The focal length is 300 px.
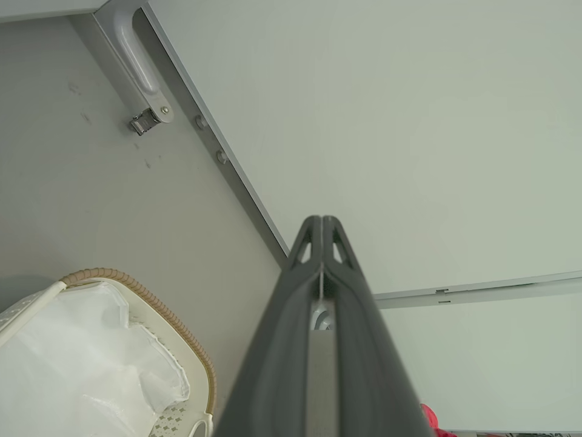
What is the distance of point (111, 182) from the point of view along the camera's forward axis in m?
0.545

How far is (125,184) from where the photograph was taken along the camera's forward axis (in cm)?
56.9

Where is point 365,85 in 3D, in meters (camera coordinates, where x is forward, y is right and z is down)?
(0.570, 0.150, -0.267)

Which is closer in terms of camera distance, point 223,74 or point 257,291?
point 223,74

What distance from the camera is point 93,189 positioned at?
0.514 metres

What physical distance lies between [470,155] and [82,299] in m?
0.713

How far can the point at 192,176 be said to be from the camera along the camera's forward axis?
0.723 metres

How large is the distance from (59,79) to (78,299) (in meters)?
0.379

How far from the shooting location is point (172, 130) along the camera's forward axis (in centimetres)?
69.2

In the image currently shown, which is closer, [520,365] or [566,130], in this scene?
[566,130]

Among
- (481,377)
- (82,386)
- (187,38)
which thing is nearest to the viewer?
(82,386)

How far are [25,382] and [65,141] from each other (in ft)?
1.153

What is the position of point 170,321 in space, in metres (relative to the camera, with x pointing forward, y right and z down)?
(0.431, -0.171, 0.146)

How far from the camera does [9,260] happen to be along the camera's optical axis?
399 millimetres

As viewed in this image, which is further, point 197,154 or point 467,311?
point 467,311

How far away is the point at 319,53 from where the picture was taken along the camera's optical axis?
558 millimetres

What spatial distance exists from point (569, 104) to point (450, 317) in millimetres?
666

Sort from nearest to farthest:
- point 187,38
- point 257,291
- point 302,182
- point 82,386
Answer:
point 82,386 → point 187,38 → point 302,182 → point 257,291

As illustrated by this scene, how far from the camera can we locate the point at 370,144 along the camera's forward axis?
0.641m

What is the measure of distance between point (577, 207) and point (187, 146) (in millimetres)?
912

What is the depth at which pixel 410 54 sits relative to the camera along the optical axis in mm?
517

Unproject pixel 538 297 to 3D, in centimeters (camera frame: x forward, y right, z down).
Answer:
(76.9, 69.6, 22.3)

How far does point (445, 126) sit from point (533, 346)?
82.0 centimetres
